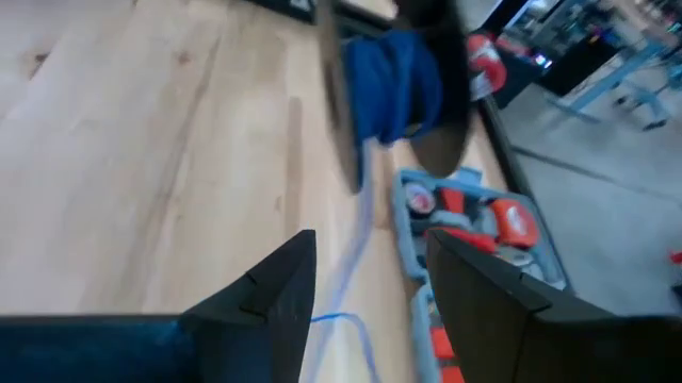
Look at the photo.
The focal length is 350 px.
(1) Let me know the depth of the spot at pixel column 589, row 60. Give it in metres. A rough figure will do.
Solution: 2.89 metres
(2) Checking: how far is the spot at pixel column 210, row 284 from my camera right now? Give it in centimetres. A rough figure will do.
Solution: 26 centimetres
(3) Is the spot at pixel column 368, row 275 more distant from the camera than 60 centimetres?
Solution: no
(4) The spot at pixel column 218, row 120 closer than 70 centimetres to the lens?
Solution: yes
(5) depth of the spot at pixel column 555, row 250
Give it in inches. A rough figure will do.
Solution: 17 inches
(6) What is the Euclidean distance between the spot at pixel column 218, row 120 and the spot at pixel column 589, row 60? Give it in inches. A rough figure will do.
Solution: 140 inches
